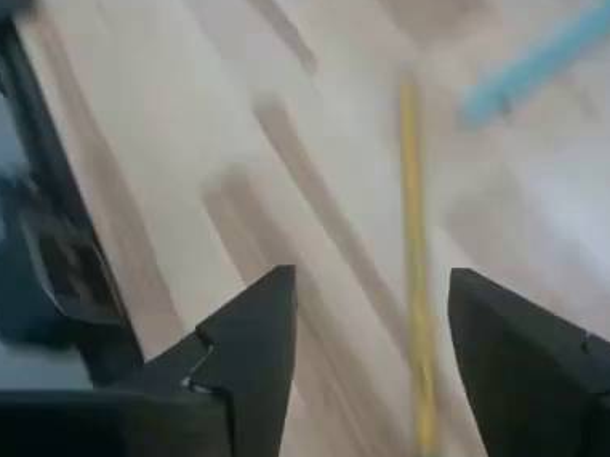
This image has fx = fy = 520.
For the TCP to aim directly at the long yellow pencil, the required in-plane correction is 1.1 inches to the right and 2.5 inches down.
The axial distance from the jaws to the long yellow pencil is 3.5 inches.
